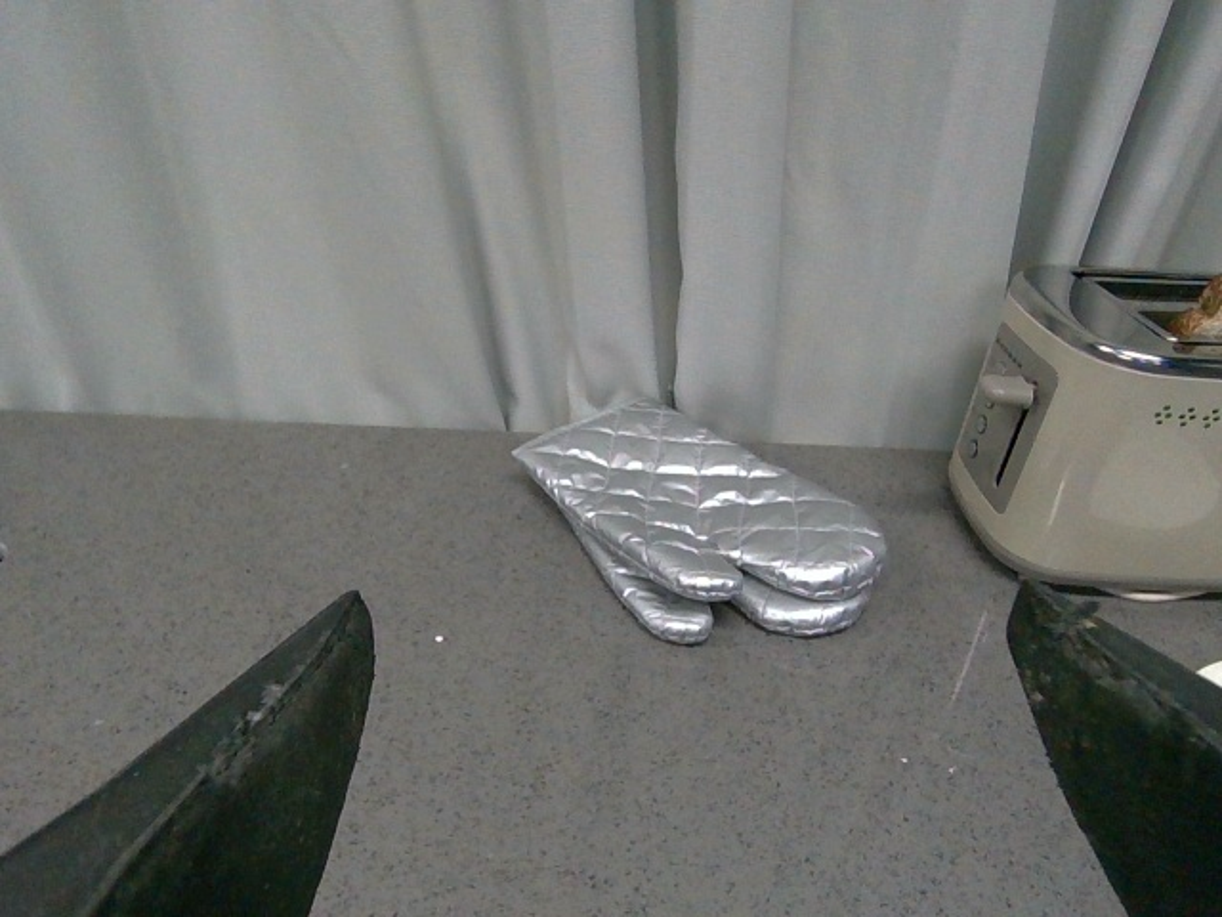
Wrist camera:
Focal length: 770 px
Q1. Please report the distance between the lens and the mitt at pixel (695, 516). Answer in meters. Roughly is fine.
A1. 0.56

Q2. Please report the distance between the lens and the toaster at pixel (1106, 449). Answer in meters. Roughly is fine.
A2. 0.47

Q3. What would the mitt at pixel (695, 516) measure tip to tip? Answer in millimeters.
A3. 285

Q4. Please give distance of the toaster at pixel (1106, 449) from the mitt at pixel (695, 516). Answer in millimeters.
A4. 266

